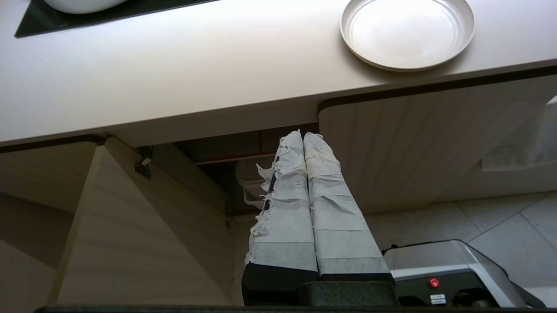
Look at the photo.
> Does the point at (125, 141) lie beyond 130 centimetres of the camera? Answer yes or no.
no
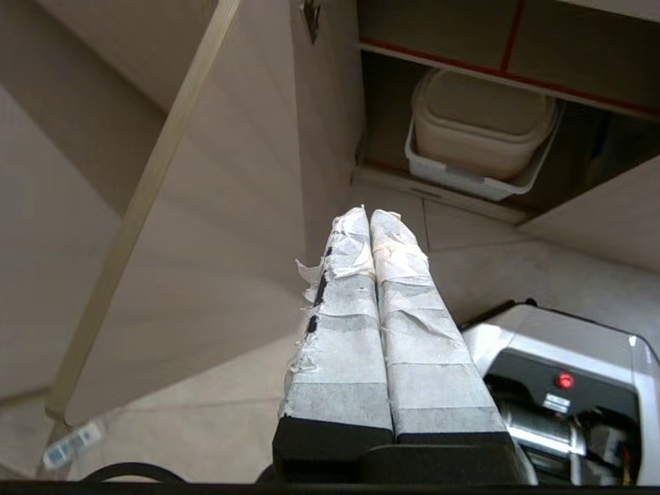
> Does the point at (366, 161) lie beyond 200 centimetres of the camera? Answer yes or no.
no
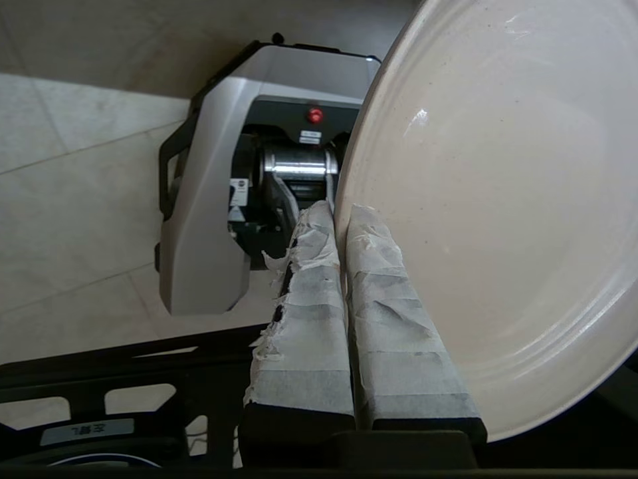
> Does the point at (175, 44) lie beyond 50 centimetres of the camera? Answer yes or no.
yes
